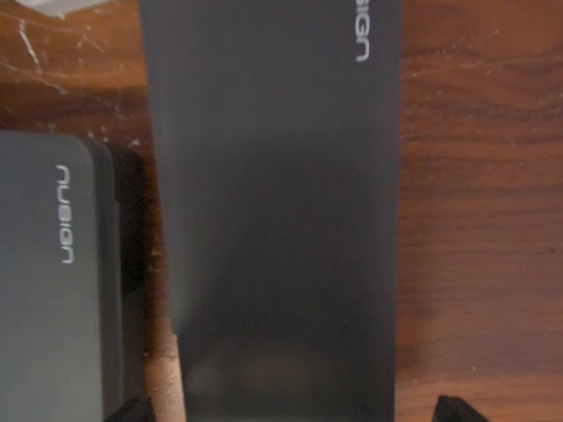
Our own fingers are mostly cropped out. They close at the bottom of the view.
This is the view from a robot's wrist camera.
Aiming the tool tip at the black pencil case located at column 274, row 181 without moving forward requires 2 millimeters left and 63 millimeters up.
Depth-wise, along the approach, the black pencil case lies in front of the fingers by 26 millimeters.
